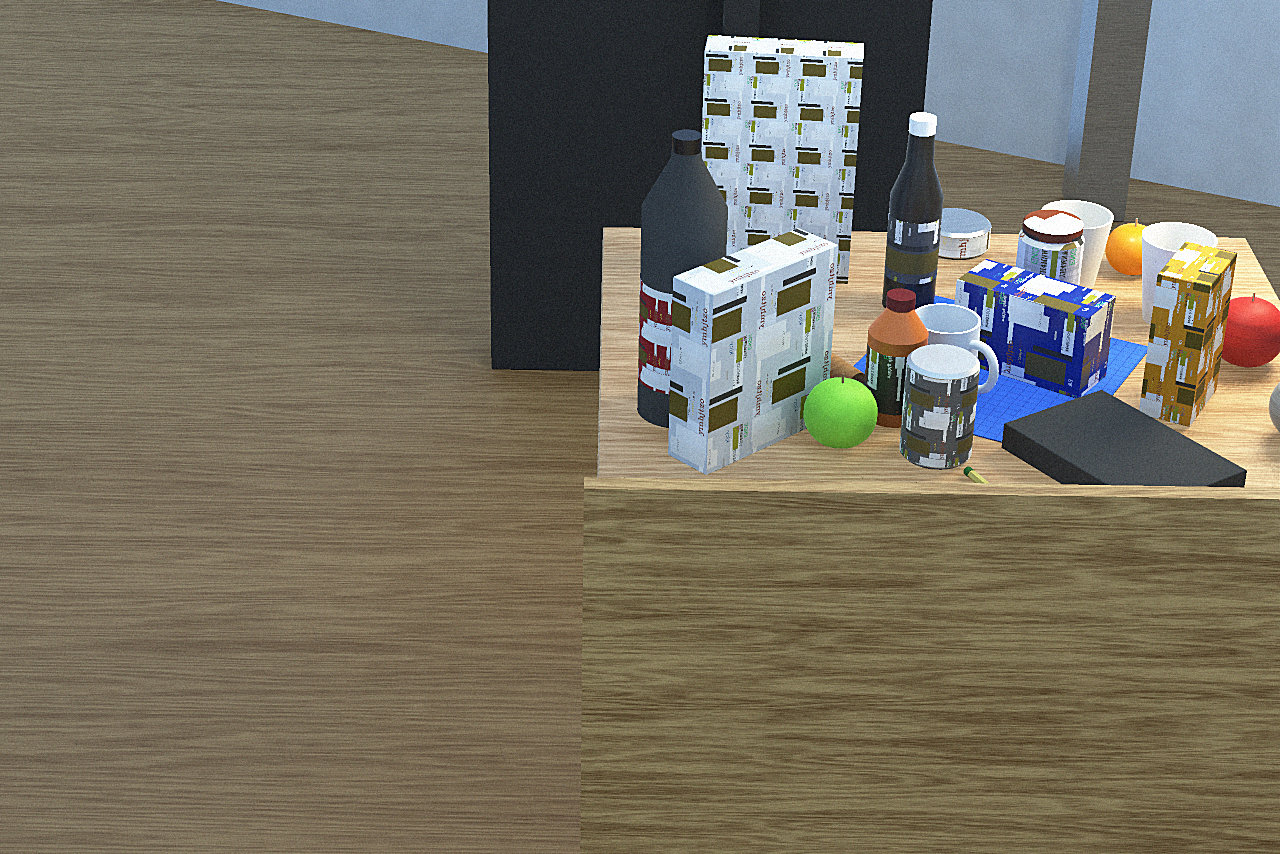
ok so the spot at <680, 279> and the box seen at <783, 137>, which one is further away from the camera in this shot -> The box seen at <783, 137>
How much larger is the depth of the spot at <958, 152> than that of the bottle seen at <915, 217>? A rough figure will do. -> Approximately 2.6 m
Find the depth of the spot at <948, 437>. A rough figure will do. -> Approximately 2.4 m
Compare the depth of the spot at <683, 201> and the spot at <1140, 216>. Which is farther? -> The spot at <1140, 216>
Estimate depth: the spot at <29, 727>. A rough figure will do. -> Approximately 3.3 m
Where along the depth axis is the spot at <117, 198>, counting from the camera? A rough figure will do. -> Approximately 5.0 m
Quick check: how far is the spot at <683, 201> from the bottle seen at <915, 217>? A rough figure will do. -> Approximately 0.4 m
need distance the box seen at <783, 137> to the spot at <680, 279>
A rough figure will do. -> Approximately 0.5 m
